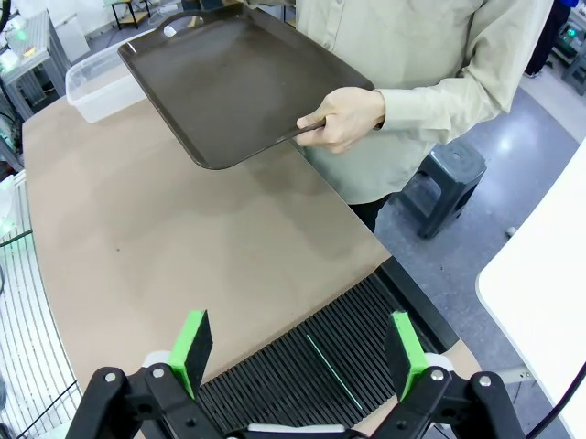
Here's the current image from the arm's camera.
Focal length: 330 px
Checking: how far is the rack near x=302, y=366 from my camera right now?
46 centimetres.
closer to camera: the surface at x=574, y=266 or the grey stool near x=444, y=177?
The surface at x=574, y=266.
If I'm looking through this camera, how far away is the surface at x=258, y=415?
43 centimetres.
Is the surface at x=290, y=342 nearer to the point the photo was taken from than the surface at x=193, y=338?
No.
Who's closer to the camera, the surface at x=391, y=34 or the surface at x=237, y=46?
The surface at x=391, y=34.
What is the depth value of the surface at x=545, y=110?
213 centimetres.
